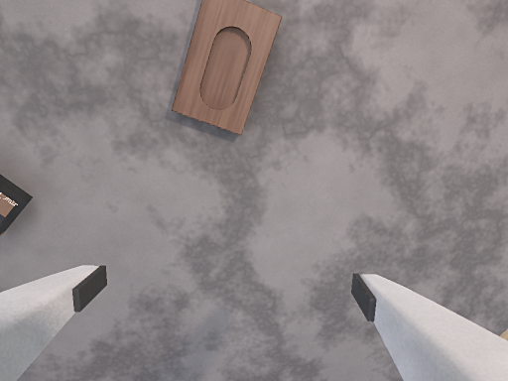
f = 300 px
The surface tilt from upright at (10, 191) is 1 deg.
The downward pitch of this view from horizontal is 73 deg.
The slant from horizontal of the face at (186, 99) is 0 deg.
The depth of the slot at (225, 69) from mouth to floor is 0.4 cm.
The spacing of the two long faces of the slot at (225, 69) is 2.0 cm.
